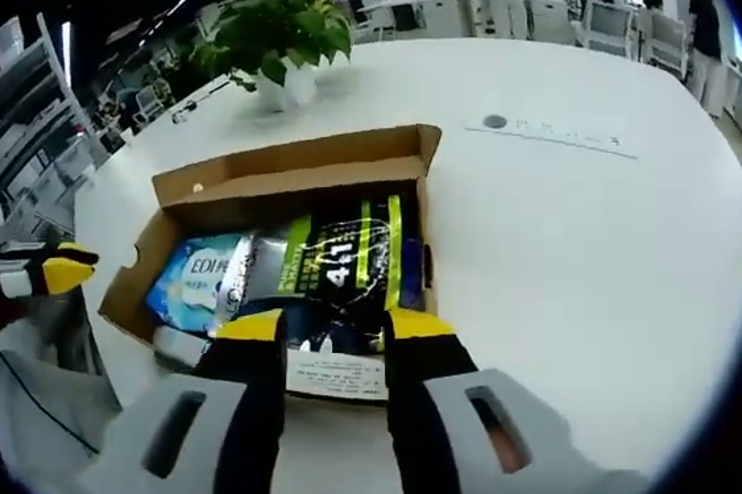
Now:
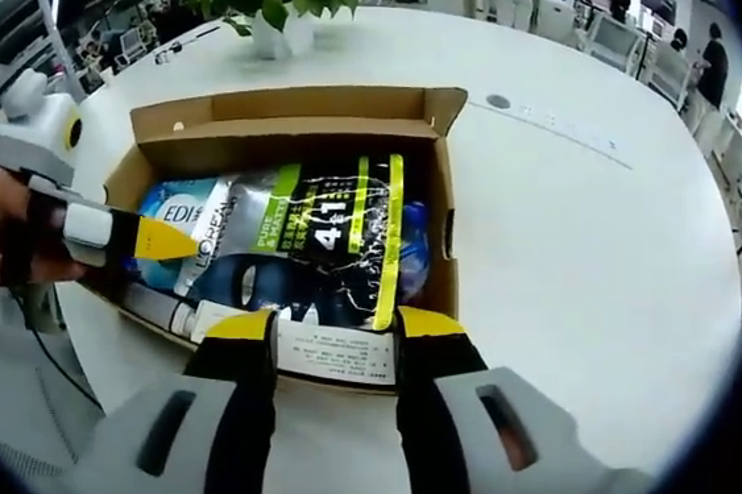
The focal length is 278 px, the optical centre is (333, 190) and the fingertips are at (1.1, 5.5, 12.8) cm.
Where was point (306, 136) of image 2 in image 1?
[307, 190]
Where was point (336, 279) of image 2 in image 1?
[347, 312]
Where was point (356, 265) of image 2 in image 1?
[363, 298]
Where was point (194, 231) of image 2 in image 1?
[223, 282]
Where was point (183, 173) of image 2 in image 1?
[206, 229]
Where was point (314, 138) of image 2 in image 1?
[313, 192]
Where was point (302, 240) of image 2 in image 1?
[316, 281]
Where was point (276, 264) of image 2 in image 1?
[295, 304]
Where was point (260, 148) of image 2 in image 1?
[270, 203]
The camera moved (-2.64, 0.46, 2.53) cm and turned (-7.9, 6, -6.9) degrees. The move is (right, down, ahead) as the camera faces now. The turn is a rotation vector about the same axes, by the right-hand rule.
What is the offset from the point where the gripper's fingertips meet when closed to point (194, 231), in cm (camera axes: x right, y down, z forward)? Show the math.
Same point in image 1: (223, 282)
Lens distortion: too large to triangulate
Estimated depth ~ 20.7 cm
Right of the camera ~ -11.5 cm
Down from the camera ~ 3.4 cm
From the fingertips = (right, down, depth) - fingertips = (-11.5, 3.4, 20.7) - (1.1, 5.5, 12.8) = (-12.6, -2.1, 7.9) cm
Between the fingers? no
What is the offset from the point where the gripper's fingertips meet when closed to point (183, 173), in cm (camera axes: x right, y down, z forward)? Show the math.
Same point in image 1: (206, 229)
Lens distortion: too large to triangulate
Estimated depth ~ 25.2 cm
Right of the camera ~ -15.1 cm
Down from the camera ~ -1.7 cm
From the fingertips = (right, down, depth) - fingertips = (-15.1, -1.7, 25.2) - (1.1, 5.5, 12.8) = (-16.2, -7.2, 12.4) cm
Between the fingers? no
